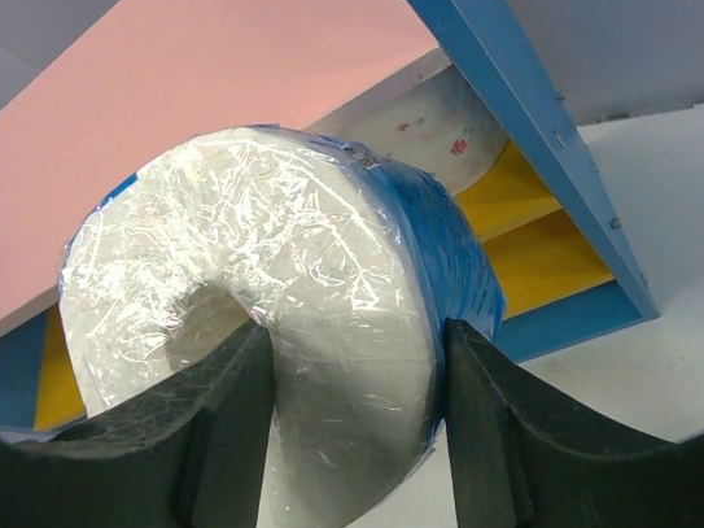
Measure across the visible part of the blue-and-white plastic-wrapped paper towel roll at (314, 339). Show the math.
True size ≈ 10.1 cm
Endpoints: (123, 185), (433, 435)
Size in the image = sqrt((433 - 123)^2 + (435 - 185)^2) = 398 px
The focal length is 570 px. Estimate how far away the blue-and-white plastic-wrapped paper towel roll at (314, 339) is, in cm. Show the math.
Distance = focal length * true size / size in the image = 570 * 10.1 / 398 = 14.5 cm
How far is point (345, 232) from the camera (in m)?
0.127
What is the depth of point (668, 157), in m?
0.538
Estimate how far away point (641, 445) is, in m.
0.067
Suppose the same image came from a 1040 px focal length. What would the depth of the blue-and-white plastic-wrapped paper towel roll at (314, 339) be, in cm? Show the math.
Distance = focal length * true size / size in the image = 1040 * 10.1 / 398 = 26.4 cm
